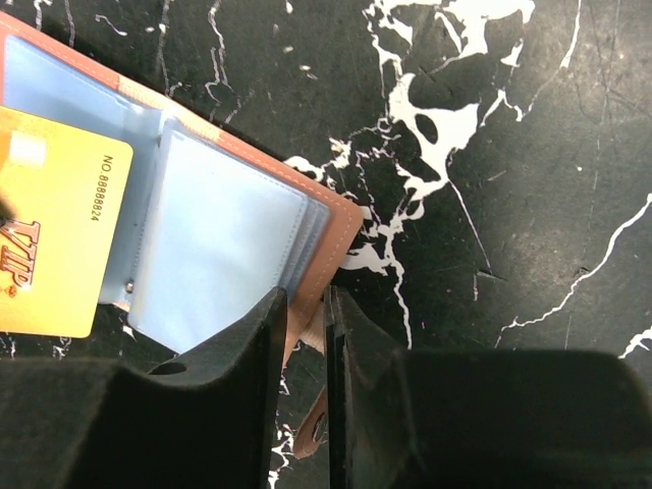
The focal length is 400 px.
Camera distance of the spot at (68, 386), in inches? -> 1.3 inches
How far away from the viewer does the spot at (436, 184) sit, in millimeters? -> 127 millimeters
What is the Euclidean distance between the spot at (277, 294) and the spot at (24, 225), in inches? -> 3.3 inches
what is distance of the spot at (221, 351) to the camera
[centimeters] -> 8.3 centimeters
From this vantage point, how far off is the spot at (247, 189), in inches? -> 5.4 inches
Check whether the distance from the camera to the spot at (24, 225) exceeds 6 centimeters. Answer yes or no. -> Yes
